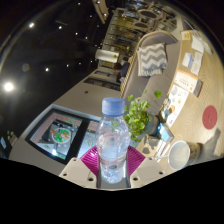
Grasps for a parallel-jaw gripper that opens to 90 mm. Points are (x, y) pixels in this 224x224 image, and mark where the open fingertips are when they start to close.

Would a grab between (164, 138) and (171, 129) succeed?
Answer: Yes

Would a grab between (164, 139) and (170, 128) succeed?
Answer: Yes

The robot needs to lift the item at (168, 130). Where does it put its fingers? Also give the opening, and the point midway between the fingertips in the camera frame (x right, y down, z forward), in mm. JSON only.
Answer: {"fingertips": [[164, 142], [173, 130]], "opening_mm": 84, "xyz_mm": [288, 130, 360]}

